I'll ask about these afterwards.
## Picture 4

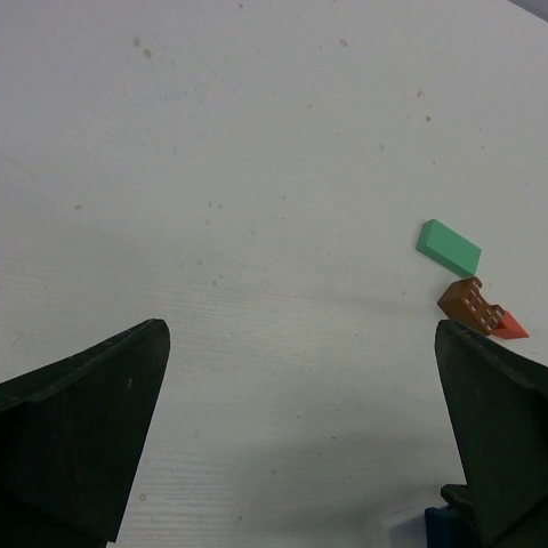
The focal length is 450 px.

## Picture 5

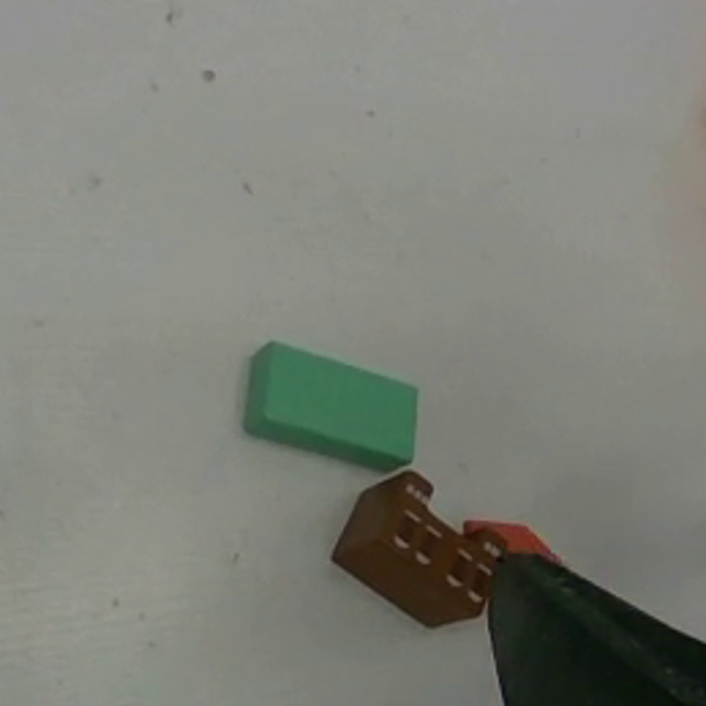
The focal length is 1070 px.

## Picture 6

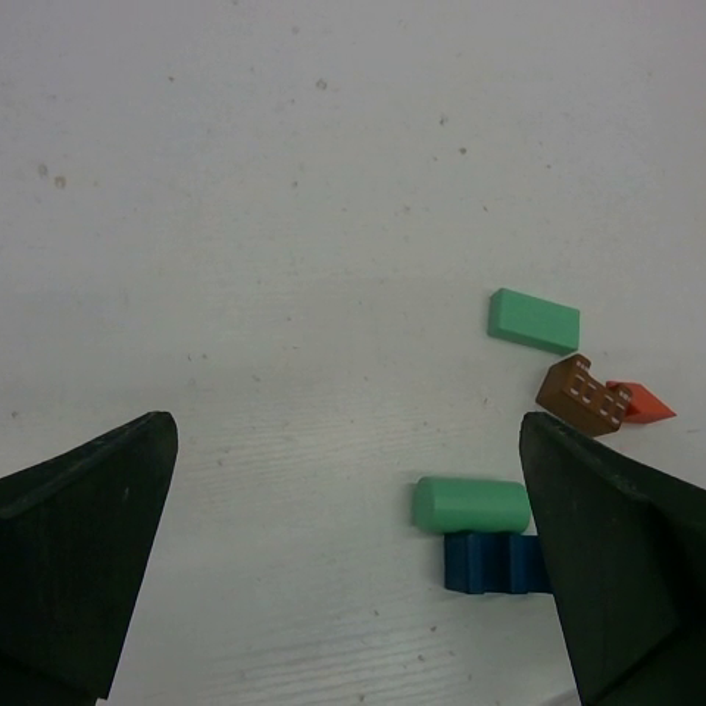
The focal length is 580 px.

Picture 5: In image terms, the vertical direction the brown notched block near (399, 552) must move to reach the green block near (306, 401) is up.
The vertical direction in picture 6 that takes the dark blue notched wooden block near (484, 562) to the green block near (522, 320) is up.
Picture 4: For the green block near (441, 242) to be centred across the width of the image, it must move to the left.
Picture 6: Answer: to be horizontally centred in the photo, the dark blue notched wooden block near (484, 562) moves left.
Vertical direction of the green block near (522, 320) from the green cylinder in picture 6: up
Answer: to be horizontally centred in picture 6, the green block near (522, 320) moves left.
